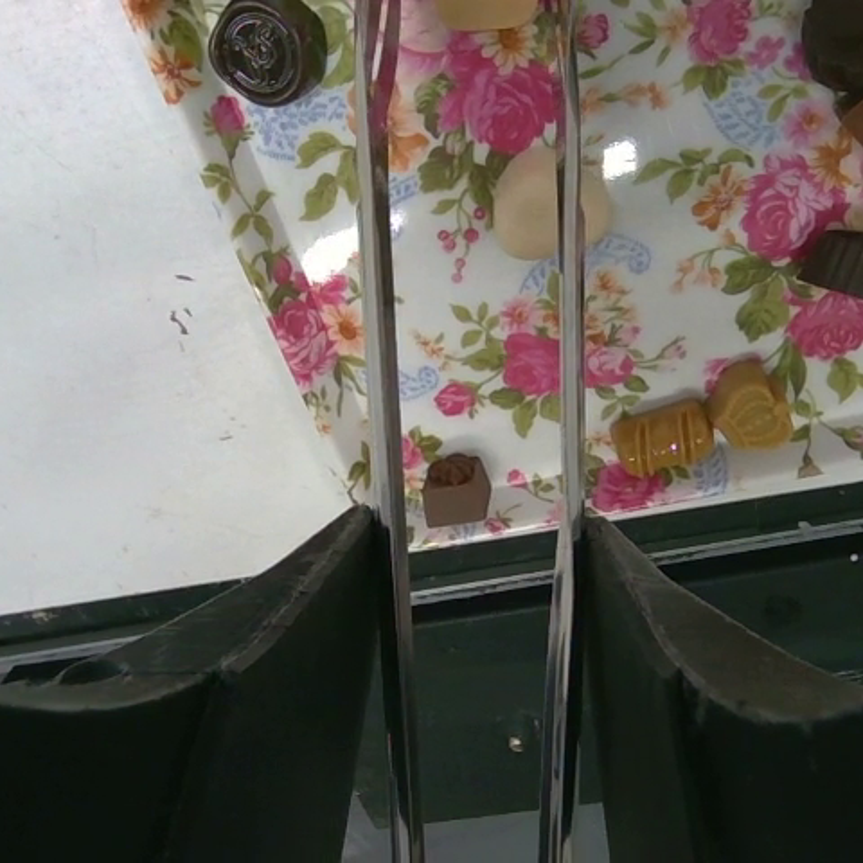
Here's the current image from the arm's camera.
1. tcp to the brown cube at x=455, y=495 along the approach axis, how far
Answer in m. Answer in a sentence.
In the gripper's forward direction, the gap from the tips to the brown cube at x=455, y=495 measures 0.069 m.
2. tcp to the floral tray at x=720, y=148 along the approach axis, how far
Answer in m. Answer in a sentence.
In the gripper's forward direction, the gap from the tips to the floral tray at x=720, y=148 measures 0.117 m.
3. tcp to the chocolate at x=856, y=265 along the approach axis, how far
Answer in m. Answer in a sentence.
In the gripper's forward direction, the gap from the tips to the chocolate at x=856, y=265 measures 0.090 m.
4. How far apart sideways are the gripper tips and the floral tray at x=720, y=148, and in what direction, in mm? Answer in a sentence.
The left/right displacement of the floral tray at x=720, y=148 relative to the tool tip is 63 mm right.
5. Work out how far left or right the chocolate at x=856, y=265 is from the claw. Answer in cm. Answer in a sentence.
Seen from the wrist camera, the chocolate at x=856, y=265 is offset from the fingertips by 9.9 cm right.
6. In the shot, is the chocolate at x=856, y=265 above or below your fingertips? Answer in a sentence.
In the shot, the chocolate at x=856, y=265 is above the fingertips.
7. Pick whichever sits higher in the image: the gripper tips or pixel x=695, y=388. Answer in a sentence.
Pixel x=695, y=388 is higher in the image.
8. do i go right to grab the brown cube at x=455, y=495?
No
